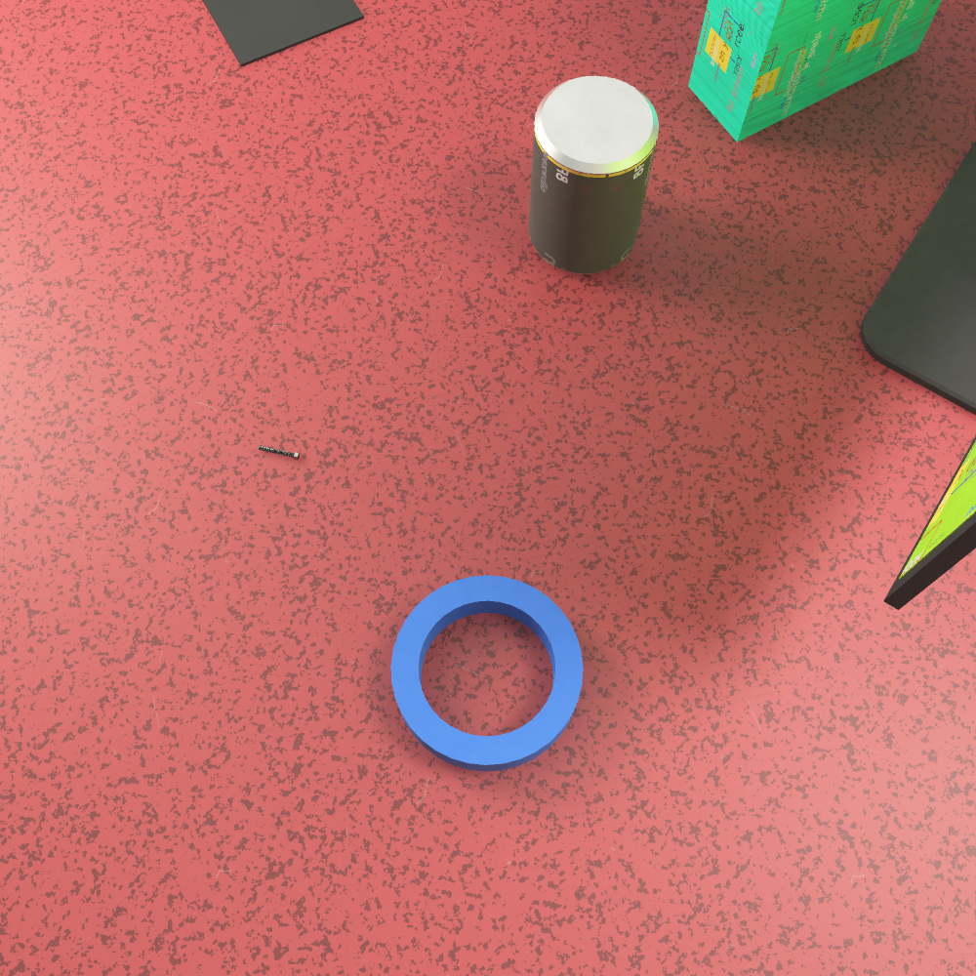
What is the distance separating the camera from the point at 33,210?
74.1 cm

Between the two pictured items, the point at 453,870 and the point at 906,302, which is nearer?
the point at 453,870

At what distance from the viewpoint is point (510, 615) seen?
624mm

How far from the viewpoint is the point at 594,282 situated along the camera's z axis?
0.718 m

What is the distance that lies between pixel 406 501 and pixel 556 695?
15.4 centimetres

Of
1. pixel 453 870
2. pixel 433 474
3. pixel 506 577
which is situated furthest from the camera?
pixel 433 474

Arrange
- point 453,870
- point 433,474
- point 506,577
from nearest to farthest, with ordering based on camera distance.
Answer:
point 453,870 < point 506,577 < point 433,474

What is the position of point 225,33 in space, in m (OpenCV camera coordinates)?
(-0.196, -0.340, 0.801)

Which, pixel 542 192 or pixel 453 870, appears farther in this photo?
pixel 542 192

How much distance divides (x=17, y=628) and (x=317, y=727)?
18.9 cm

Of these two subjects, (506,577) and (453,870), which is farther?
(506,577)

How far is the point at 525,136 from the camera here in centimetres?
76.6

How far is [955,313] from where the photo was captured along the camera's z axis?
697 millimetres

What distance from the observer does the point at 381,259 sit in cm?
72.5

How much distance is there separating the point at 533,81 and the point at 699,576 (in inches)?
15.46

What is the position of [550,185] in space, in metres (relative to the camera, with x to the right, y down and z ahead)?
(0.038, -0.183, 0.649)

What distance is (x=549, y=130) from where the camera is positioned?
62.9 centimetres

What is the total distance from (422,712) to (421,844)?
0.232 ft

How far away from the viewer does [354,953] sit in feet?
1.829

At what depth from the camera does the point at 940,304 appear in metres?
0.700

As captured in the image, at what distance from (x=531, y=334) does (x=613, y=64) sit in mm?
240

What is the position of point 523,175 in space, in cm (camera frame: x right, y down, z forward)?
(2.5, -22.0, 75.3)

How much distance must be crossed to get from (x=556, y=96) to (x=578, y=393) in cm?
18.1
